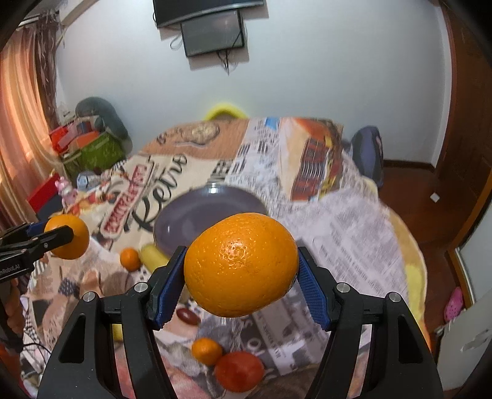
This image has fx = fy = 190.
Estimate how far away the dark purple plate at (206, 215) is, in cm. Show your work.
Physical size ≈ 18.9 cm
Edges: (153, 234), (251, 193)
Apparent size = √((251 - 153)² + (234 - 193)²) = 106 px
Depth = focal length × physical size / apparent size = 190 × 18.9 / 106 = 33.9 cm
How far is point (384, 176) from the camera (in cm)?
123.9
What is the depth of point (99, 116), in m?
1.120
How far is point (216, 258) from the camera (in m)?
0.085
